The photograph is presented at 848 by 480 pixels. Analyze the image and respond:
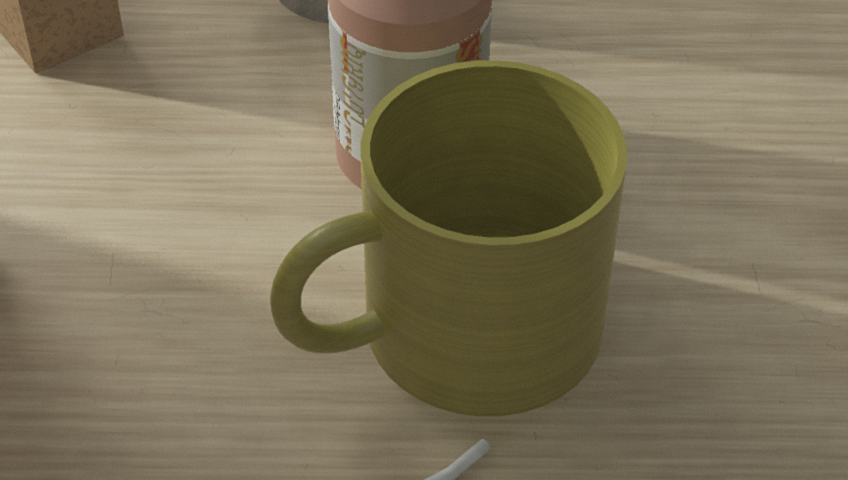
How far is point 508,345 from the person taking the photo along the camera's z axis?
19.78 inches

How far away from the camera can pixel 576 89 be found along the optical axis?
0.515 metres

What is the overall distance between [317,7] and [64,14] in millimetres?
105

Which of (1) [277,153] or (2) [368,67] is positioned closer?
(2) [368,67]

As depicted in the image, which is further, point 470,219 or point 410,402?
point 470,219

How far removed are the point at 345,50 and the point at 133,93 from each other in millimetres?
123

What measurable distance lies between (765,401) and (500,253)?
0.409ft

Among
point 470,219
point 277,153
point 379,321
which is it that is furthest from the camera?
point 277,153

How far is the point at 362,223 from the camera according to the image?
0.488 metres

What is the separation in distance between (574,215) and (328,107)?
0.431ft

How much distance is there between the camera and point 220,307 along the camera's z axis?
0.562 metres

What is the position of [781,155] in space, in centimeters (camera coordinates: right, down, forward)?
(14.1, -3.3, 61.7)

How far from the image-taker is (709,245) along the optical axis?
0.584m

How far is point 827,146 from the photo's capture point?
2.036 ft

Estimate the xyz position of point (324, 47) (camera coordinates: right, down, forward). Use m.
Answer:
(-0.042, -0.081, 0.661)

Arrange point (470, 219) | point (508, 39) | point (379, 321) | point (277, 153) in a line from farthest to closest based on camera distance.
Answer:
point (508, 39)
point (277, 153)
point (470, 219)
point (379, 321)

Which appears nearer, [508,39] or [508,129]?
[508,129]

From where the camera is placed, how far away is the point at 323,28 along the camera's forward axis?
66.9 centimetres

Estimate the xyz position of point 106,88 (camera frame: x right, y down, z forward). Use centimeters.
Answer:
(-13.0, -6.2, 64.2)

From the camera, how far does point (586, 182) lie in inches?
21.07

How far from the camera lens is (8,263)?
0.576 metres

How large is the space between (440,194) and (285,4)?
0.158m

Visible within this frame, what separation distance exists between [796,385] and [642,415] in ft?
0.183
